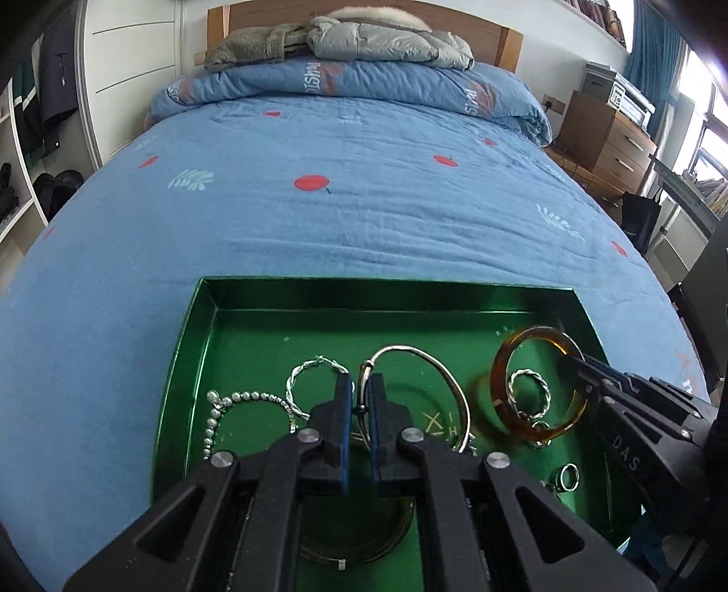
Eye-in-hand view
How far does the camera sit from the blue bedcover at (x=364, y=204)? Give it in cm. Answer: 29.0
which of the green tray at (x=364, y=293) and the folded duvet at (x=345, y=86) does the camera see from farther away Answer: folded duvet
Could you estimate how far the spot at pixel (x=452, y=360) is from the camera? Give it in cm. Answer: 18.0
